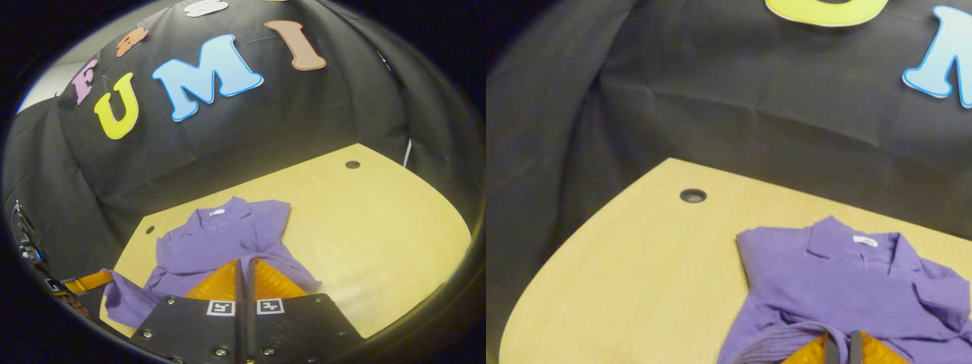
The point at (964, 323) sits 216 mm from the camera.
The desk at (625, 293) sits 326 mm from the camera.
The point at (802, 245) sits 427 mm from the camera.
The point at (912, 120) sits 511 mm from the camera.
